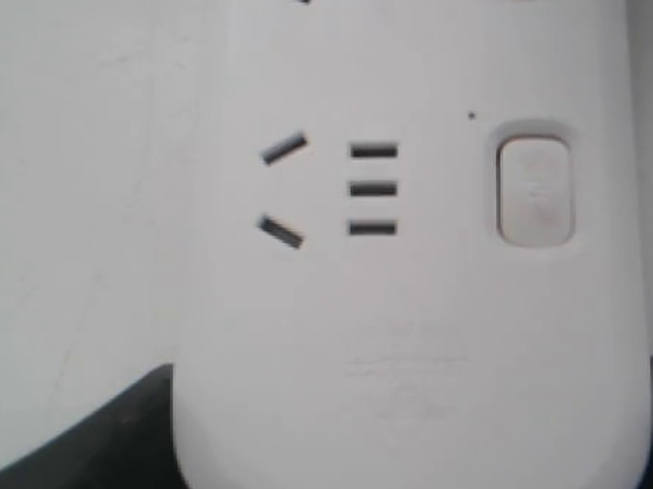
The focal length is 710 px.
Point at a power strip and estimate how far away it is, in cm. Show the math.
Position in the image: (415, 358)
Edges: (195, 235), (637, 235)
Size in the image = 637 - 195 = 442 px
Physical size ≈ 6.9 cm
Depth = focal length * physical size / size in the image = 710 * 6.9 / 442 = 11.1 cm
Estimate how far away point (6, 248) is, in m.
0.144
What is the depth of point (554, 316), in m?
0.105
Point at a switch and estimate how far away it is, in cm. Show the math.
Position in the image: (534, 165)
Edges: (535, 137), (535, 246)
Size in the image = 246 - 137 = 109 px
Physical size ≈ 1.7 cm
Depth = focal length * physical size / size in the image = 710 * 1.7 / 109 = 11.1 cm
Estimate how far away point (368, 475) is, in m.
0.102
